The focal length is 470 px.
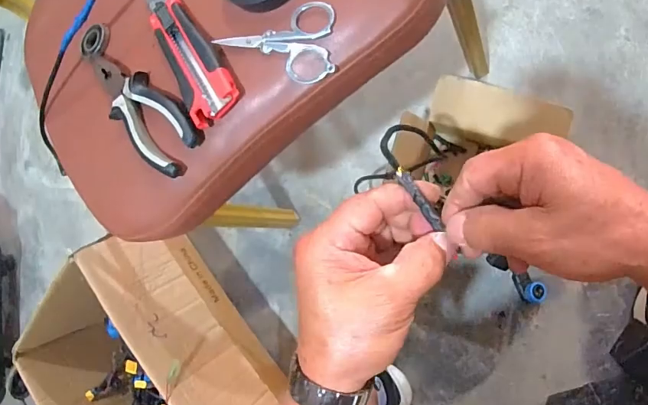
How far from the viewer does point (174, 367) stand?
0.594m

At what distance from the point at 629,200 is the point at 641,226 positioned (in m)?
0.015

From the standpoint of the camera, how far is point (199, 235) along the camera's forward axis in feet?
3.026

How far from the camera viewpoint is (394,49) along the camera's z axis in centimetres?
34.0

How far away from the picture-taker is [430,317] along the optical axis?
74.9 centimetres

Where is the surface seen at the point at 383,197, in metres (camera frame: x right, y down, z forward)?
(0.034, -0.003, 0.270)

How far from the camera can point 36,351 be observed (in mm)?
757

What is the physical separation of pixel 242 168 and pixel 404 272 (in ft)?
0.581

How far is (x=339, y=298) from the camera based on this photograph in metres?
0.248

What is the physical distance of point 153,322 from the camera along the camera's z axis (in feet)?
2.097

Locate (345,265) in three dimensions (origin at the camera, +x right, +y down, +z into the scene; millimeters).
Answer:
(12, 34, 254)

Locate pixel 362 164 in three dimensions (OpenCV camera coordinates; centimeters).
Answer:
(6.3, -6.3, 78.2)

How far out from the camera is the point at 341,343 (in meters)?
0.248

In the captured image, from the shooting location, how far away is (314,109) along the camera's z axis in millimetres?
351
